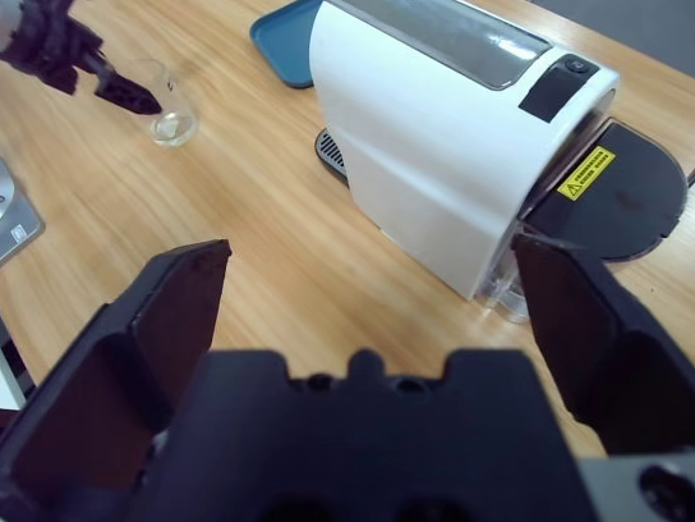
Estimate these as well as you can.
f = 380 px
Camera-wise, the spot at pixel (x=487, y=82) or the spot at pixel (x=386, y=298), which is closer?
the spot at pixel (x=487, y=82)
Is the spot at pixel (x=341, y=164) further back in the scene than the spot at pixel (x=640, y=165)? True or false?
true
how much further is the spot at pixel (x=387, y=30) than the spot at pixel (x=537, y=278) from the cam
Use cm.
13.5 centimeters
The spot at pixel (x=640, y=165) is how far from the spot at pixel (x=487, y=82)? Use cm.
11.4 centimeters
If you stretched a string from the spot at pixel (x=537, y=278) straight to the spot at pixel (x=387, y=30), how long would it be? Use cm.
20.3 centimeters
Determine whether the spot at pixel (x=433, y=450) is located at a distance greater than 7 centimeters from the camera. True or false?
false
